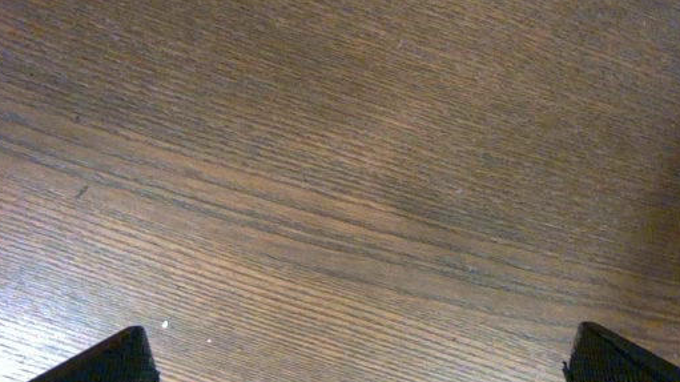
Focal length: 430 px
Operator: The point at (499, 89) — depth?
A) 166 millimeters
B) 86 millimeters
Robot: A
Operator: The point at (497, 250) — depth?
A) 166 millimeters
B) 81 millimeters
C) 40 millimeters
Robot: A
Operator: The point at (1, 148) — depth?
A) 247 millimeters
B) 170 millimeters
Robot: B
